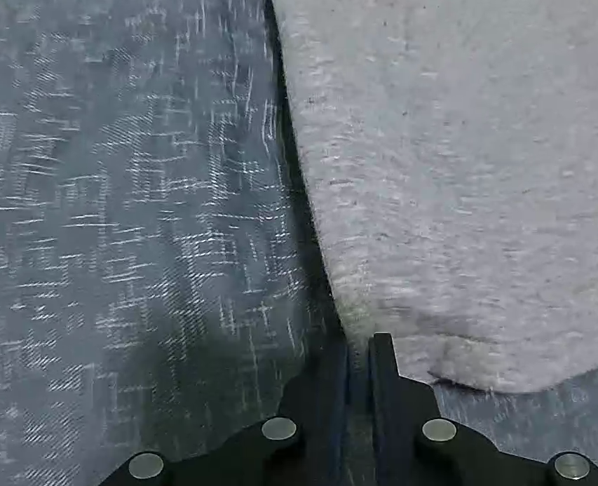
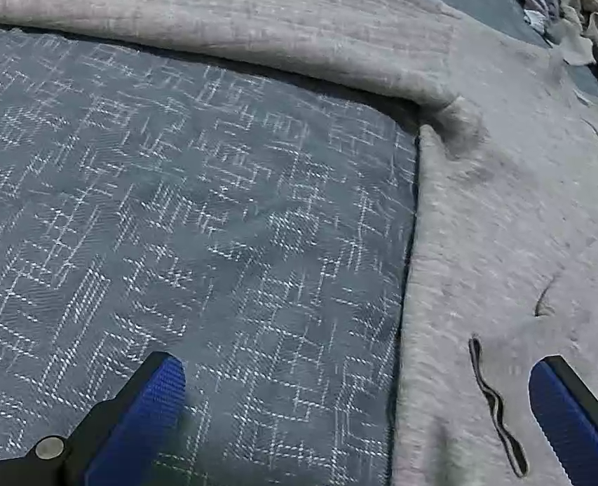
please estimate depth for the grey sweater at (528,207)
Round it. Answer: That's 25 cm.
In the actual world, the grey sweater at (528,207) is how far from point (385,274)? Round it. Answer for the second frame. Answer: Just about 12 cm.
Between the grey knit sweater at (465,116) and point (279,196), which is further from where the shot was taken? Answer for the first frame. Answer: The grey knit sweater at (465,116) is the farther one.
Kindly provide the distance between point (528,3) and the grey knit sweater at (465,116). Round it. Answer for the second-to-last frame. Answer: About 16 cm.
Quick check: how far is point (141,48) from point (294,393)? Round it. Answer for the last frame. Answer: Somewhere around 19 cm.
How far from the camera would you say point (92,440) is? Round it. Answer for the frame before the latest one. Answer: That's 13 cm.
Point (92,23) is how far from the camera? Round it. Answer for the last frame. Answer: Around 20 cm.
